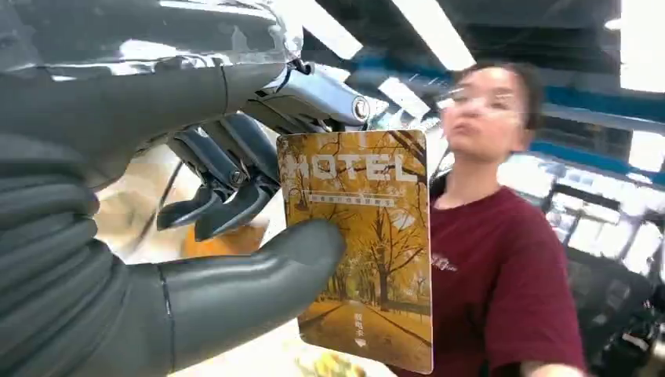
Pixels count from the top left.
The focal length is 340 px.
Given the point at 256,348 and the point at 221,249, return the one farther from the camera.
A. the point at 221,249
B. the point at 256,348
A
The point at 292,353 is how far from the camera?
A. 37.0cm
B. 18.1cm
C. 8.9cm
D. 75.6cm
A
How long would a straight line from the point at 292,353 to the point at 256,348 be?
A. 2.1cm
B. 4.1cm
B
